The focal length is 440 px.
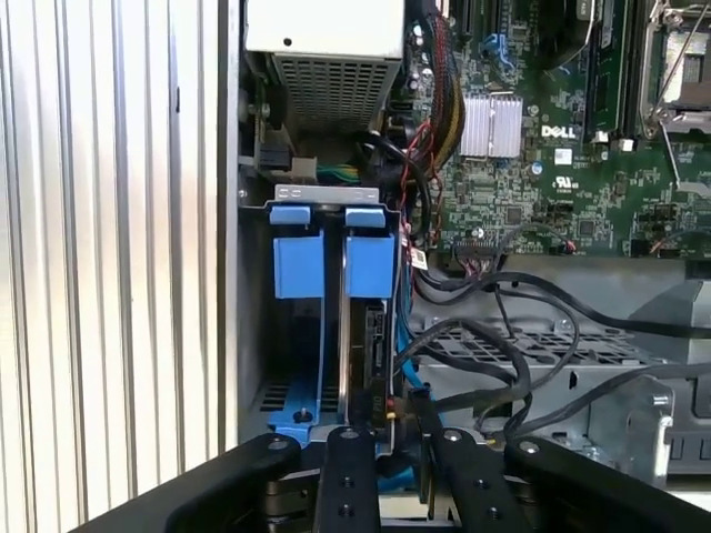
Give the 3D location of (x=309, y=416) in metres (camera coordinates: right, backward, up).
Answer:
(-0.023, -0.222, -0.073)

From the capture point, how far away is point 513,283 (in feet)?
1.144

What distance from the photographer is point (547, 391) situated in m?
0.261

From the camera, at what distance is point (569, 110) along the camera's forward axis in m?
0.325

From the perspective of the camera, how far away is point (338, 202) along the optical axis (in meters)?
0.187

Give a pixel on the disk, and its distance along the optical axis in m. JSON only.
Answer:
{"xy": [362, 333], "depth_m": 0.198}

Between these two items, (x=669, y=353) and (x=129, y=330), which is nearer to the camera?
(x=669, y=353)

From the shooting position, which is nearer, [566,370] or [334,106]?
[334,106]

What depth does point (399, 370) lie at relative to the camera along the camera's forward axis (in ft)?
0.781

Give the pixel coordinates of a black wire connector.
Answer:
[394, 410]

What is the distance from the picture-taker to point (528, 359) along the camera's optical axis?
0.273m

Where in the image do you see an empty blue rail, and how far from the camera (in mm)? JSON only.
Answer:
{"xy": [299, 260], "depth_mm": 188}

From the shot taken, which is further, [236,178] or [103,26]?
[103,26]

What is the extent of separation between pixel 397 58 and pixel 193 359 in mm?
264

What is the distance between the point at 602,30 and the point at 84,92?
0.374 m

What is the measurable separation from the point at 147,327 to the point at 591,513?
12.59 inches

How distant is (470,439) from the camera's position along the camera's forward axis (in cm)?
11.5

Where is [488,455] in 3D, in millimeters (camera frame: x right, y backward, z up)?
(32, -106, -44)

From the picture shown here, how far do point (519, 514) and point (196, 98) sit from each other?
0.333 meters

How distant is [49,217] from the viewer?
321 millimetres
